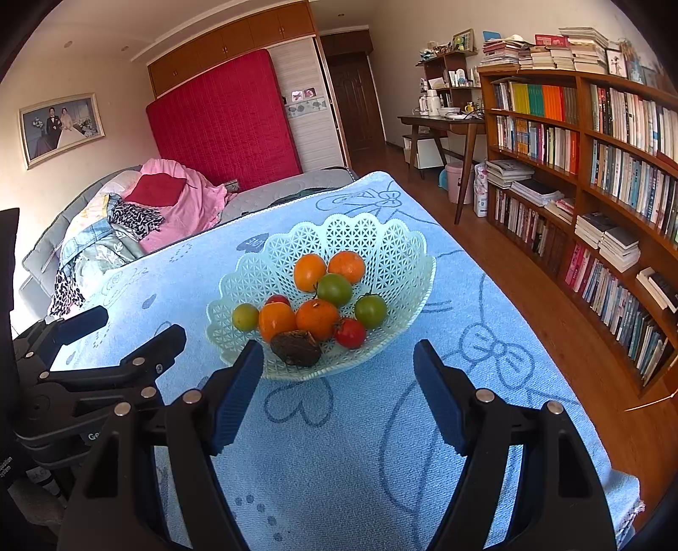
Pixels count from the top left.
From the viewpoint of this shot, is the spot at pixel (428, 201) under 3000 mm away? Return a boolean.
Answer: True
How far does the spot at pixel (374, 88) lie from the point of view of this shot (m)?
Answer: Looks like 4.239 m.
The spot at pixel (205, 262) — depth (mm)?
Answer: 425 mm.
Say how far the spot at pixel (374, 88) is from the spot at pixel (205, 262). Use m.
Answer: roughly 5.505 m
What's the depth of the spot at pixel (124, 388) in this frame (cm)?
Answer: 7.9 cm or so.
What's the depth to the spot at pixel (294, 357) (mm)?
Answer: About 193 mm.
